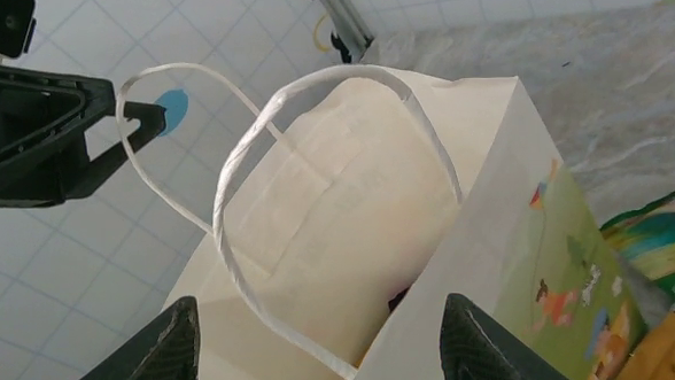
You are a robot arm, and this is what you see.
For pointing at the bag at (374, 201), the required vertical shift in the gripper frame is down.
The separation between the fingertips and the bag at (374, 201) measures 246 millimeters.
